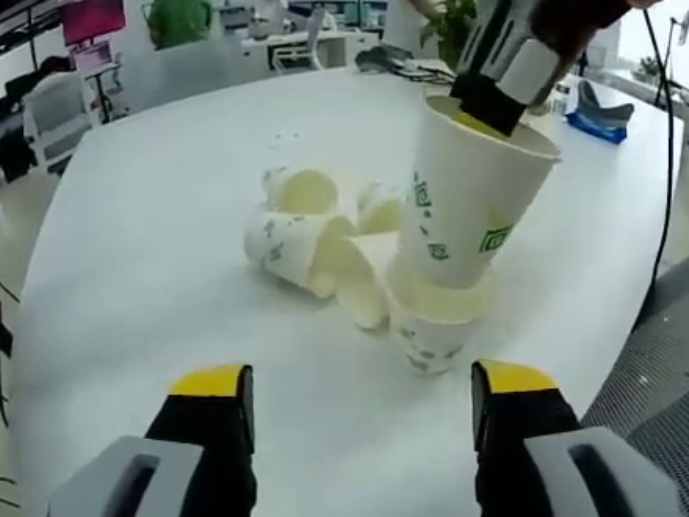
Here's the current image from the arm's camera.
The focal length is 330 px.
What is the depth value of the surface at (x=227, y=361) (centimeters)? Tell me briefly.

The camera sees the surface at (x=227, y=361) at a depth of 25.1 centimeters.

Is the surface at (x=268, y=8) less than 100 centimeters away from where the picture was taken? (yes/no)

No

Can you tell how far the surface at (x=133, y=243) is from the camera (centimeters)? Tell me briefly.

From the lens, the surface at (x=133, y=243) is about 36.3 centimeters away.

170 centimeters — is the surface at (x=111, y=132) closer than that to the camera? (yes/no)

Yes

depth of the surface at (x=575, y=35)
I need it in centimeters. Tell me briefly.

The depth of the surface at (x=575, y=35) is 10.2 centimeters.

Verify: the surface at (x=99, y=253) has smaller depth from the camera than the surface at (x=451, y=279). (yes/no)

No

